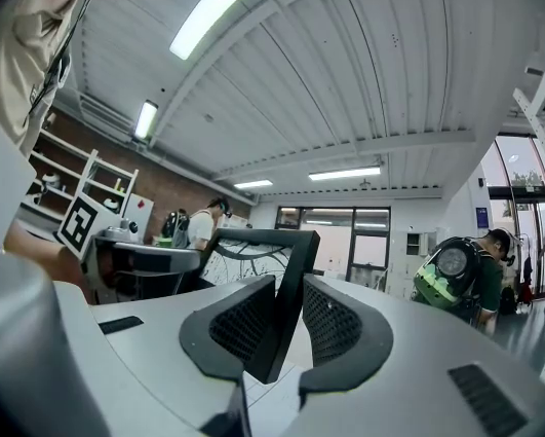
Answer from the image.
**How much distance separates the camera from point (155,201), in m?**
Approximately 3.669 m.

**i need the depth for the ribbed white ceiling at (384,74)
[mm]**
Depth: 879 mm.

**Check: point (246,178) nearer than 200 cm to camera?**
no

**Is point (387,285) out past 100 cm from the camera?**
yes

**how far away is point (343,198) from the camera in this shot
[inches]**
Around 157.3 in.

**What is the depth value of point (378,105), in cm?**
Roughly 125.1 cm from the viewpoint.

